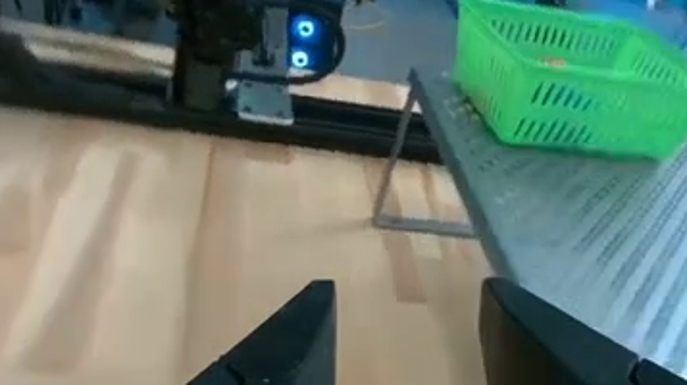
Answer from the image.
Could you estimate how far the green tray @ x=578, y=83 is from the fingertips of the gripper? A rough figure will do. about 0.28 meters
